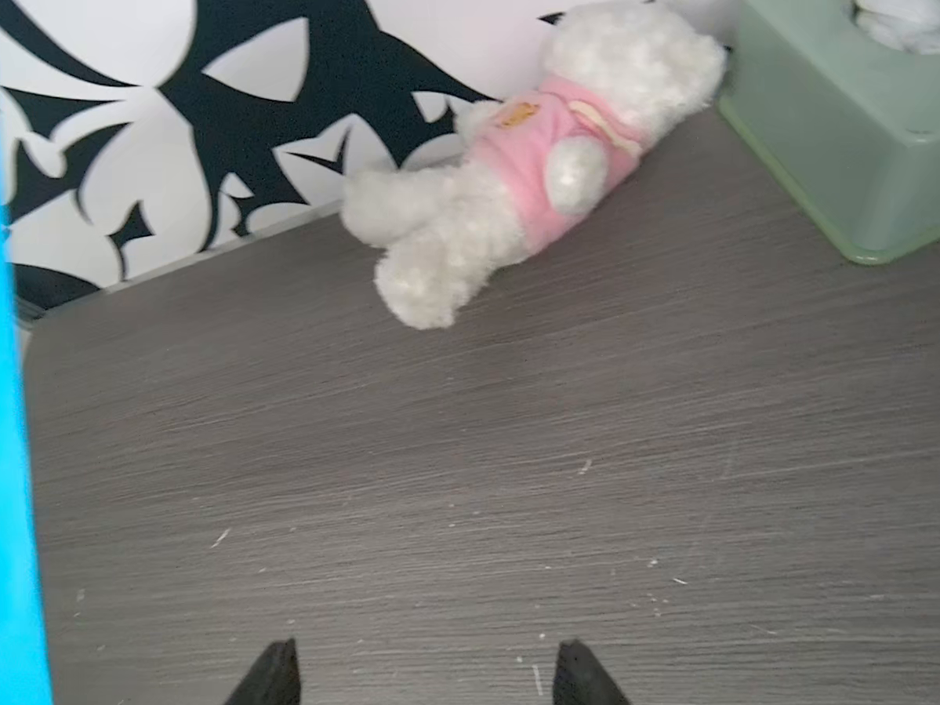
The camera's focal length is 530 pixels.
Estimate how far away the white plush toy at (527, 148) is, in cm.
36.1
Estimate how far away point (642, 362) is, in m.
0.390
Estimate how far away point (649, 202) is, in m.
0.435
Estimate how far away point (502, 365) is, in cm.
43.8
